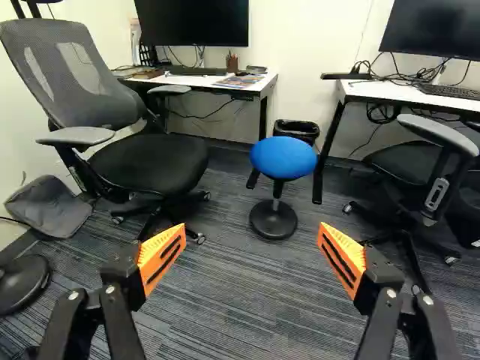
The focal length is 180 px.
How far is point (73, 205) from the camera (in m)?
1.203
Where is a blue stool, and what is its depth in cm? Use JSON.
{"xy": [286, 159], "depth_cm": 78.4}
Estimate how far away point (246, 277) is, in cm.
96.3
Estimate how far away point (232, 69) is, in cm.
140.7
